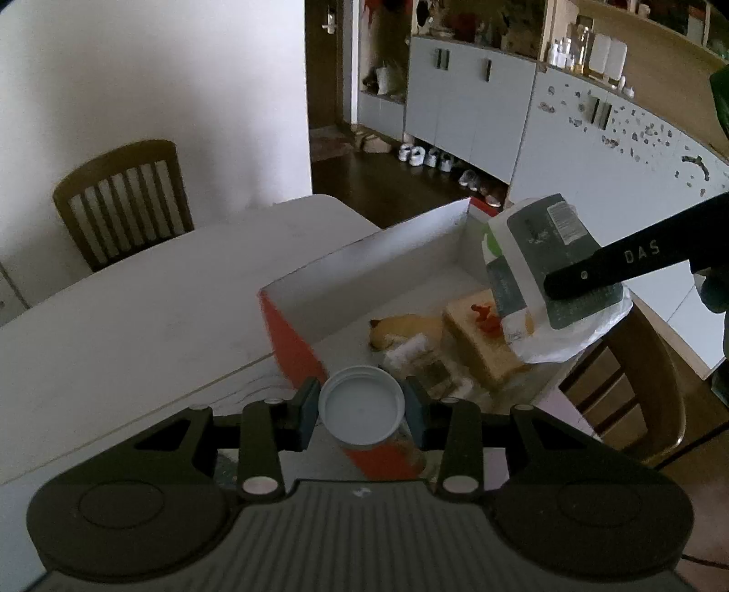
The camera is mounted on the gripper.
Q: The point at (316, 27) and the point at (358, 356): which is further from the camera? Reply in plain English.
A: Looks like the point at (316, 27).
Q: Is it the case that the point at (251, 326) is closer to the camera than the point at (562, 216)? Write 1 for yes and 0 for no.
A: 0
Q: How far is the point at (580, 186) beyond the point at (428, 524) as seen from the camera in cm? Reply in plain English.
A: Depth difference is 139 centimeters.
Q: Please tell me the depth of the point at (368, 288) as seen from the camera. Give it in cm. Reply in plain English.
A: Somewhere near 37 centimeters.
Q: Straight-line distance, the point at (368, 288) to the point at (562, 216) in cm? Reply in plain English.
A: Approximately 22 centimeters.
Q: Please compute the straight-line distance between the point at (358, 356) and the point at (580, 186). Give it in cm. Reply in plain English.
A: Approximately 172 centimeters.
